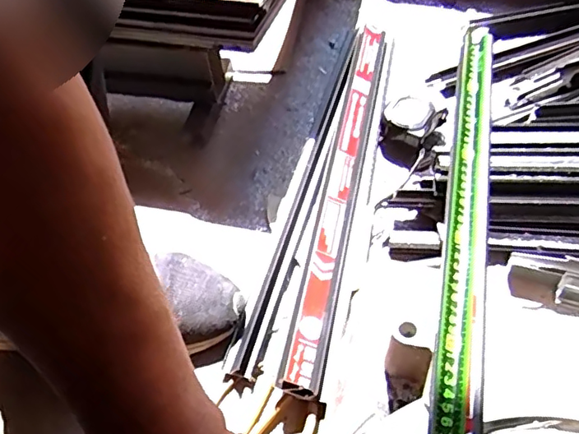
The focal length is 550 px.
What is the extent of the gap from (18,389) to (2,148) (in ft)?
1.248

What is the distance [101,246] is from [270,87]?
2.011 feet

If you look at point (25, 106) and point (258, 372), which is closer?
point (25, 106)

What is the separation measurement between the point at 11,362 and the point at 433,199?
18.49 inches

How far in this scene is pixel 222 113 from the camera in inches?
31.18

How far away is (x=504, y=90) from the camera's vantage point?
75.9cm

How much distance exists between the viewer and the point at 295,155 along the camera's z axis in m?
0.717

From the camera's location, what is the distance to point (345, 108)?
72.0cm

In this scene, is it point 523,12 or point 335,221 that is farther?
point 523,12

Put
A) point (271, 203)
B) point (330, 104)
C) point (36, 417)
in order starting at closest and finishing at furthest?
point (36, 417)
point (271, 203)
point (330, 104)

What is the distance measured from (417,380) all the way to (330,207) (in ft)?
0.709

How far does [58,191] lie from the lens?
0.245 meters

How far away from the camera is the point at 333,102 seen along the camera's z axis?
2.549 ft

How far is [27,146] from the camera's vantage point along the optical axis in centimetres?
24.1

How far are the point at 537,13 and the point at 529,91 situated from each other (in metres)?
0.164

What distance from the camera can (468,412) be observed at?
36.4 centimetres

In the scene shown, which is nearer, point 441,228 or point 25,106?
point 25,106

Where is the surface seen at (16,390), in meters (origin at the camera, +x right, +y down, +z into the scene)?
(-0.269, 0.171, 0.531)

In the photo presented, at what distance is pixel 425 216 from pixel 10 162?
1.521ft

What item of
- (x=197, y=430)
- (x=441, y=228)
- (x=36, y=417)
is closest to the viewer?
(x=197, y=430)

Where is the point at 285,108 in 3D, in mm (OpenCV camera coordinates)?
(-5, -150, 781)

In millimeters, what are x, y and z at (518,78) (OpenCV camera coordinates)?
(318, -191, 773)

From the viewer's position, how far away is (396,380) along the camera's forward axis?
0.479m
